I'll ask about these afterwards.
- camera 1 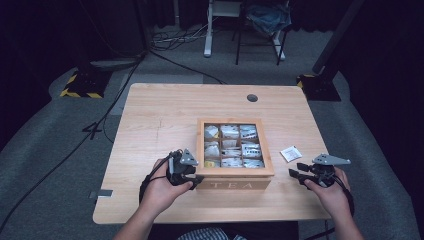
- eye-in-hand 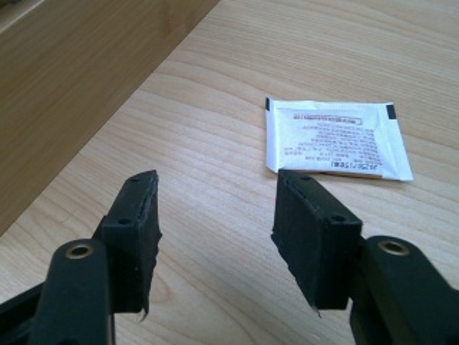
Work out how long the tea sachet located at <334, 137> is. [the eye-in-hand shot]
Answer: roughly 7 cm
